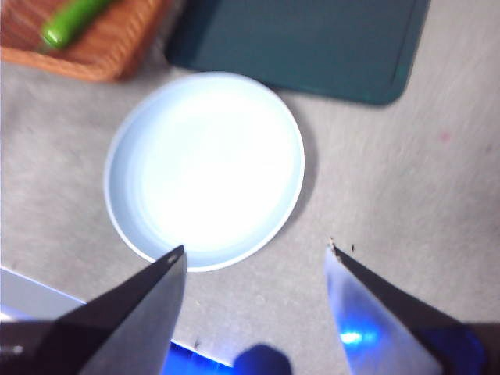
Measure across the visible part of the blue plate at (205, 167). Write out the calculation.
True size ≈ 20.0 cm
Edges: (110, 145), (298, 197)
Size in pixels = sqrt((298 - 110)^2 + (197 - 145)^2) = 195 px
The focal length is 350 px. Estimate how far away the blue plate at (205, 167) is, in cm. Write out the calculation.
Depth = focal length * true size / size in pixels = 350 * 20.0 / 195 = 35.9 cm
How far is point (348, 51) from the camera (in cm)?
36.2
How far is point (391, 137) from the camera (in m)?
0.33
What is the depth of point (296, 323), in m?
0.30
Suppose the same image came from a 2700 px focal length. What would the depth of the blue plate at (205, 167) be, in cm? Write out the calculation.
Depth = focal length * true size / size in pixels = 2700 * 20.0 / 195 = 276.9 cm
